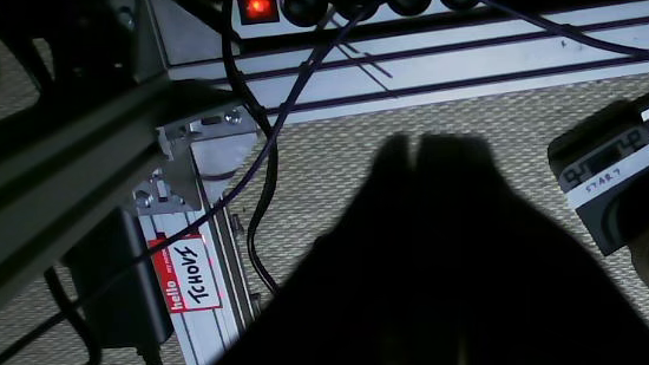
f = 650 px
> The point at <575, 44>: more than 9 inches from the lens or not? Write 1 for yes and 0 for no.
1
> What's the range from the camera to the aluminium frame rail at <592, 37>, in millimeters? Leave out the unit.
492
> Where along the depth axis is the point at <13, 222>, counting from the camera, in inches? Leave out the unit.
13.9
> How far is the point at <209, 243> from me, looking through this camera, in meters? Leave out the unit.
0.615
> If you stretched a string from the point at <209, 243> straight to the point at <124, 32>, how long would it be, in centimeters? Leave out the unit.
19.3
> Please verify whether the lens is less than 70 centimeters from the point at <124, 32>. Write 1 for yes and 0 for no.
1
